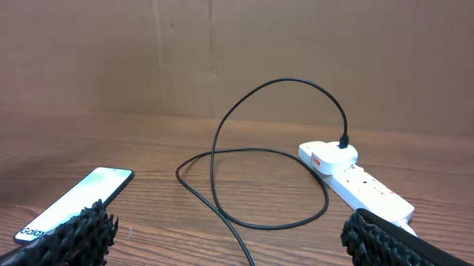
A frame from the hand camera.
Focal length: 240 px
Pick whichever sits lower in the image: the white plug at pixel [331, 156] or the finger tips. The finger tips are lower in the image.
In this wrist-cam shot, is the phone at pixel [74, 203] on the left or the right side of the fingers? That's left.
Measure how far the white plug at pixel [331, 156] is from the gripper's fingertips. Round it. Roughly 32 cm.
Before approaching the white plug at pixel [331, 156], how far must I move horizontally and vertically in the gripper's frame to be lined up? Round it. You'd move 15 cm to the right and 12 cm down.
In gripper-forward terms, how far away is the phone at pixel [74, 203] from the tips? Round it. That'd be 20 cm.
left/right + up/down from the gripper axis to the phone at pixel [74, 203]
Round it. To center the phone at pixel [74, 203] on the tool axis, the gripper moves 24 cm to the left and 17 cm down.
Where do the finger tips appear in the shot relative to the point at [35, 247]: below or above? The finger tips appear above the point at [35, 247] in the shot.
